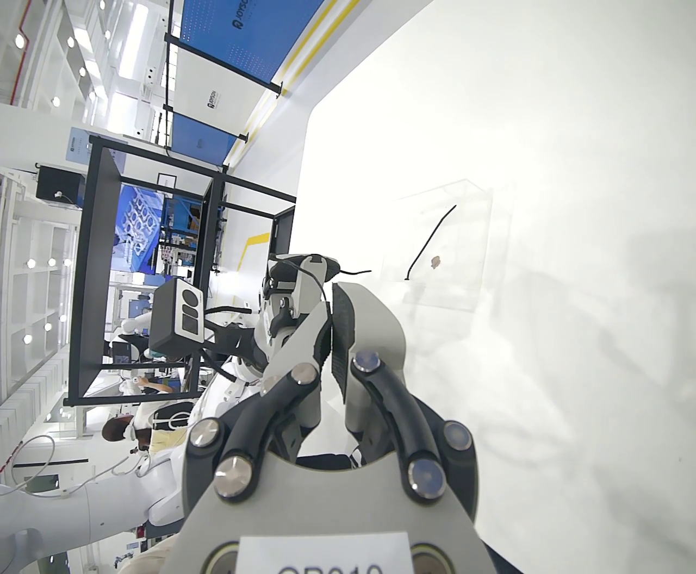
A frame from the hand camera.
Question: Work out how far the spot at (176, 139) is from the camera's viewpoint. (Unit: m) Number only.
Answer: 3.85

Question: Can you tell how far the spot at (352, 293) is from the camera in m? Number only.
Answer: 0.11

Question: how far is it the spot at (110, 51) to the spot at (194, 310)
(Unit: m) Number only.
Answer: 5.66

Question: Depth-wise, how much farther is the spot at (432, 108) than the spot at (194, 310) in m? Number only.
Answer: 0.07

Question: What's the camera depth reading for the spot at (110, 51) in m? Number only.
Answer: 3.40

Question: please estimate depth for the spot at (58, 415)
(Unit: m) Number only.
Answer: 3.80

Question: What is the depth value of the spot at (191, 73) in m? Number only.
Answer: 2.84

